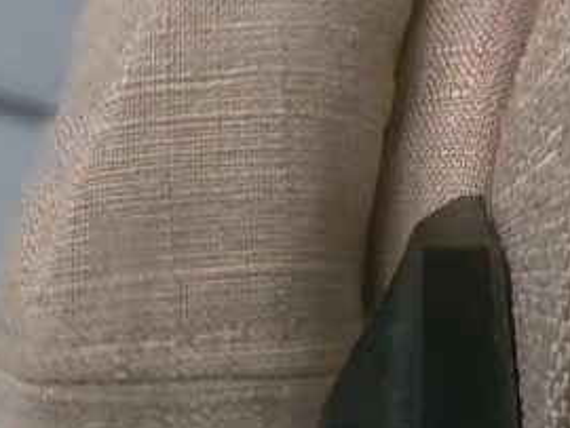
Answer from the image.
the fabric at pixel x=239, y=279 camera depth: 9.8 cm
the spot at x=197, y=256 / the fabric at pixel x=239, y=279 distance: 0.6 cm
larger camera distance the spot at x=237, y=188 or the spot at x=558, y=391: the spot at x=237, y=188
range to the spot at x=197, y=256: 9.9 cm
